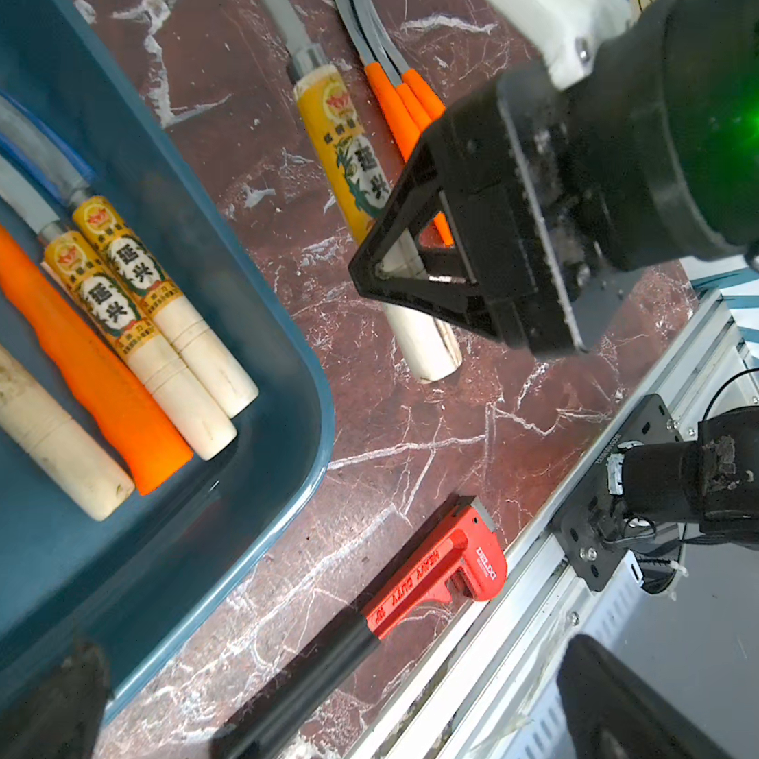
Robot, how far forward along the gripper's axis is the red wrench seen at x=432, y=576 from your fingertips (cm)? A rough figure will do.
About 16 centimetres.
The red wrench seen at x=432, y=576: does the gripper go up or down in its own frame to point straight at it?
Down.
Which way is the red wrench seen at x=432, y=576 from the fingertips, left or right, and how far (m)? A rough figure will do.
0.07 metres right.
